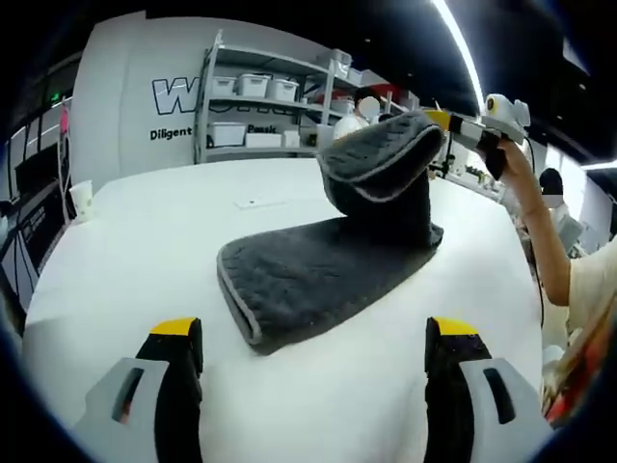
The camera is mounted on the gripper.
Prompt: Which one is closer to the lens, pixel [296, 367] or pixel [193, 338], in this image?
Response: pixel [193, 338]

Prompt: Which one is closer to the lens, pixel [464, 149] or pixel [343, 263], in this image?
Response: pixel [343, 263]

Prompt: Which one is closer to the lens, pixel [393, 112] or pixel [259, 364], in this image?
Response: pixel [259, 364]

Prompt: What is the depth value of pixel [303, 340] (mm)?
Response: ~157 millimeters

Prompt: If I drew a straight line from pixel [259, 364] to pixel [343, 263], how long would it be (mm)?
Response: ~150 millimeters

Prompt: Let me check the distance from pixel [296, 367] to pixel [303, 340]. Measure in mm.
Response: ~28 millimeters

